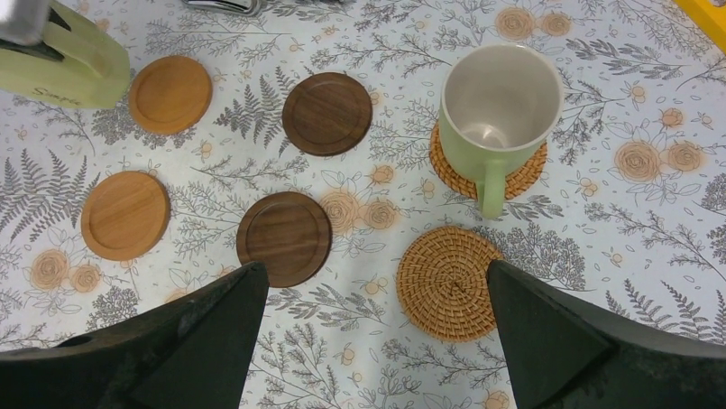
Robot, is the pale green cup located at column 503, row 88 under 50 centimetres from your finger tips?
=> Yep.
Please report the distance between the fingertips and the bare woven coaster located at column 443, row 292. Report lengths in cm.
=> 19.9 centimetres away.
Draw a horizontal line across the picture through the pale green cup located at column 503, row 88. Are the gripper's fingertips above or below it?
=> In the picture, the gripper's fingertips are below the pale green cup located at column 503, row 88.
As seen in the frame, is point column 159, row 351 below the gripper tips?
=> Yep.
